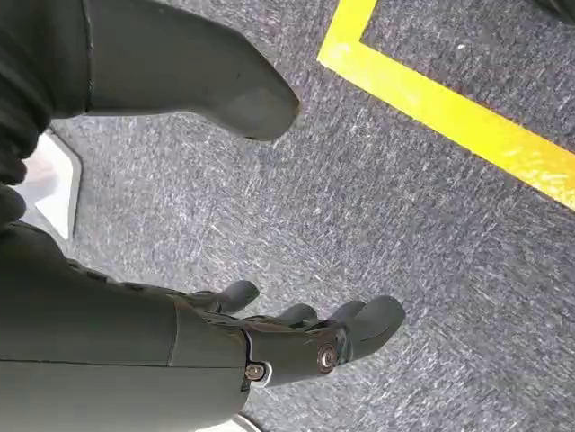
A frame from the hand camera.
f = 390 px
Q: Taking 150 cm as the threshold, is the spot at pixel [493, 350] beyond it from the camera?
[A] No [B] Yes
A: A
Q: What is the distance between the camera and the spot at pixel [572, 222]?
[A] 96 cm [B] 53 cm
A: B
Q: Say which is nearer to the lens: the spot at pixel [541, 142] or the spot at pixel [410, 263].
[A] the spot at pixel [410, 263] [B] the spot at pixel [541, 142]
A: B
